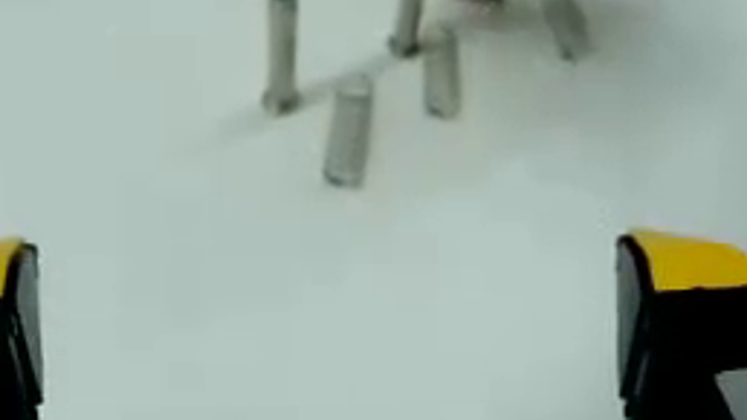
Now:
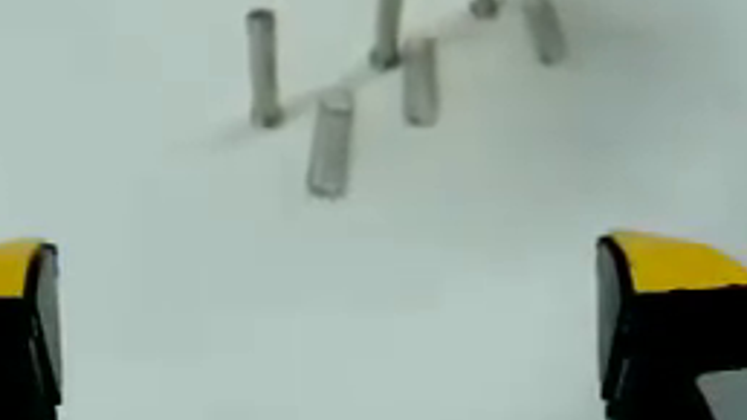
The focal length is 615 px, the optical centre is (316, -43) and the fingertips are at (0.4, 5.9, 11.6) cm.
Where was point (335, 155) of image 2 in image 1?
[352, 144]
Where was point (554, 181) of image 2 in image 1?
[574, 180]
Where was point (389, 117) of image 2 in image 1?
[409, 107]
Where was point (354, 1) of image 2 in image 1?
out of view
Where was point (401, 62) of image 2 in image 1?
[421, 50]
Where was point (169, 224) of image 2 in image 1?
[174, 212]
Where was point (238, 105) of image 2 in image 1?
[252, 89]
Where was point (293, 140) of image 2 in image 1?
[309, 127]
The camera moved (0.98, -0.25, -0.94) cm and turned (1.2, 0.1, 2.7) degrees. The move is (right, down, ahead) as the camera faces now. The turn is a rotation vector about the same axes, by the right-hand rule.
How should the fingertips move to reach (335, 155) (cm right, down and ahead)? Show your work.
Same point in image 1: (352, 144)
Lens distortion: small
Without the rotation = (352, 144) rotated by (-1.2, -0.1, -2.7) degrees = (360, 156)
Parallax in x = 360 - 335 = 25 px
Pixels from centre = 360 - 316 = 44 px
Depth = (focal length * move right - pixels from centre * move ahead) / parallax = (615 * 0.98 - 44 * (-0.94)) / 25 = (602.7 - (-41.36)) / 25 = 644.06 / 25 = 25.8 cm
Right of the camera: about 0.8 cm
Down from the camera: about 8.6 cm
From the fingertips = (right, down, depth) - fingertips = (0.8, 8.6, 25.8) - (0.4, 5.9, 11.6) = (0.4, 2.7, 14.2) cm
Between the fingers? no
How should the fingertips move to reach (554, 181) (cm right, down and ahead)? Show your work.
Same point in image 1: (574, 180)
Lens distortion: too large to triangulate
Depth by eye: about 23.7 cm
Right of the camera: about 10.2 cm
Down from the camera: about 9.6 cm
From the fingertips = (right, down, depth) - fingertips = (10.2, 9.6, 23.7) - (0.4, 5.9, 11.6) = (9.8, 3.7, 12.1) cm
Between the fingers? no
